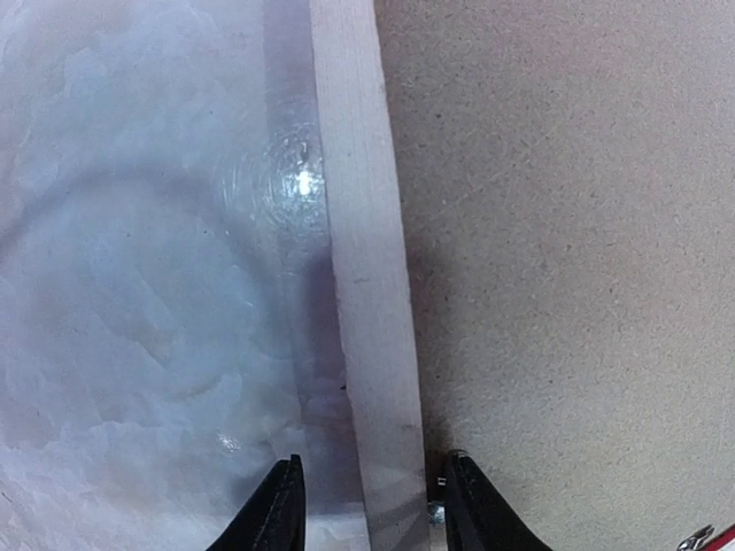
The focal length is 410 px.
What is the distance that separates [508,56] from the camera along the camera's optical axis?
9.6 cm

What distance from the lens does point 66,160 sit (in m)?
0.10

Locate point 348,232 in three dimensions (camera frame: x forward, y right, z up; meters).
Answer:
(0.099, -0.005, 0.011)

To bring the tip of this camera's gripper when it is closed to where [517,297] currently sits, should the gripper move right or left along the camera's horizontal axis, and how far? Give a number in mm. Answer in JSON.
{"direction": "right", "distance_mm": 37}

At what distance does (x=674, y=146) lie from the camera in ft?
0.32

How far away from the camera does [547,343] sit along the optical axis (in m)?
0.10

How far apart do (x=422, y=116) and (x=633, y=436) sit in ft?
0.38

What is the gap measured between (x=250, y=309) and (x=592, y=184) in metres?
0.10

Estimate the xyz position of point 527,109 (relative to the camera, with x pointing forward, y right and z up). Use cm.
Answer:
(9.7, 4.3, 4.5)

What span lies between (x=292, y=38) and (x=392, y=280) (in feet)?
0.24

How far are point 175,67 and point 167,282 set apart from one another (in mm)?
62

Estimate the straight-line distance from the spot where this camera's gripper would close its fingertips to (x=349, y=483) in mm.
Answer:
20

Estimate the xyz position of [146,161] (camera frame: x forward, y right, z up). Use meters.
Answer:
(0.099, -0.062, 0.032)

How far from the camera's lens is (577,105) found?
0.10m

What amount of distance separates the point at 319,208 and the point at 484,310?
4.9 cm

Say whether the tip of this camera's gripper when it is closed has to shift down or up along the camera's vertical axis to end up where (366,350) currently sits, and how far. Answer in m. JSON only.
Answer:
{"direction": "up", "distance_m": 0.032}

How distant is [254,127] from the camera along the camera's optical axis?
0.10 metres

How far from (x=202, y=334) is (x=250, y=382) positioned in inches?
0.73

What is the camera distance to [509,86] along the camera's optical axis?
0.10m

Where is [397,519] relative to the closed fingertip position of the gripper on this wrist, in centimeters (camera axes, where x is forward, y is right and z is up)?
(0.4, 0.7, -1.7)

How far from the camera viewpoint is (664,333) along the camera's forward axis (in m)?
0.10

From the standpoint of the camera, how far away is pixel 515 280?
0.328ft
